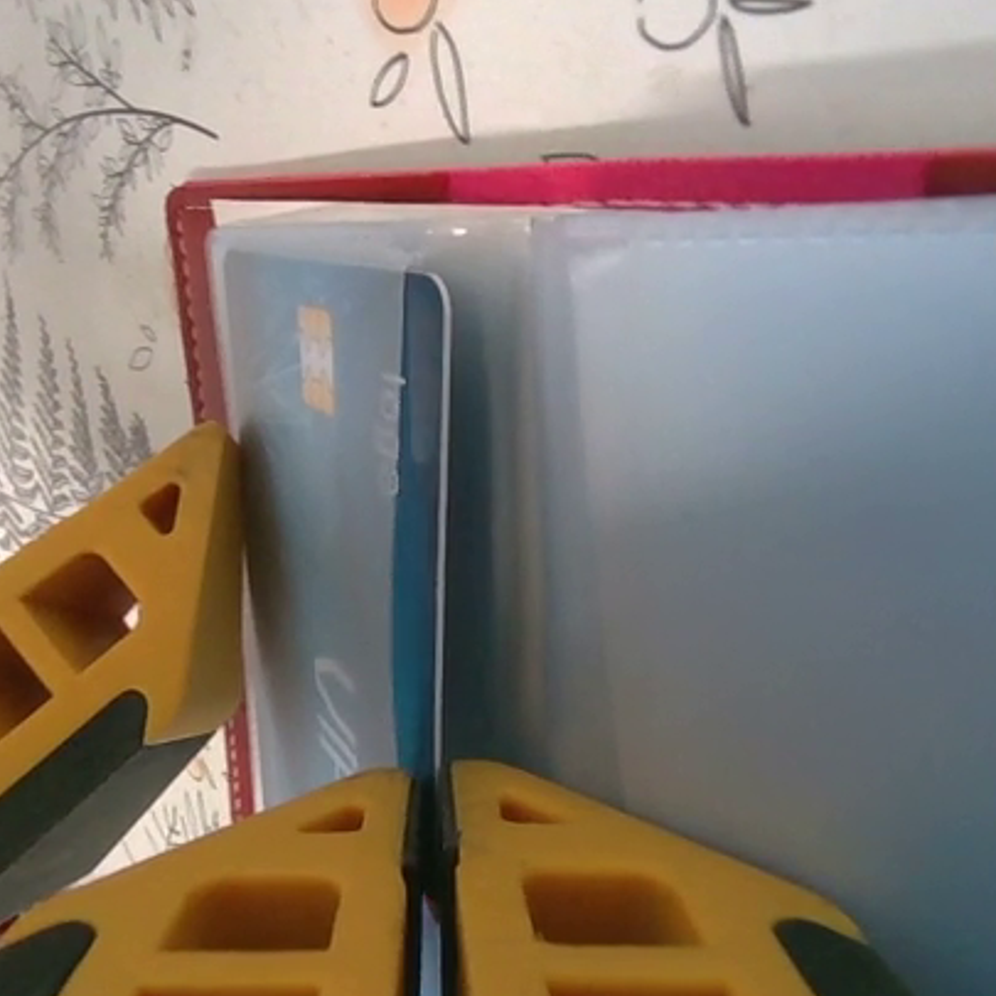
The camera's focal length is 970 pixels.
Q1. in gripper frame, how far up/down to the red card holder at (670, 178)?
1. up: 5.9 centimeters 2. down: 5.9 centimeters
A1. 1

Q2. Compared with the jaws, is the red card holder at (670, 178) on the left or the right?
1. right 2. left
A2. 1

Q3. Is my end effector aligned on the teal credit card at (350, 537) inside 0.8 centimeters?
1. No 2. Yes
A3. 1

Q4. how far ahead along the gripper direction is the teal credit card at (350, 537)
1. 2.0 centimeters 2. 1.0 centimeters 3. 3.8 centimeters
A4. 1

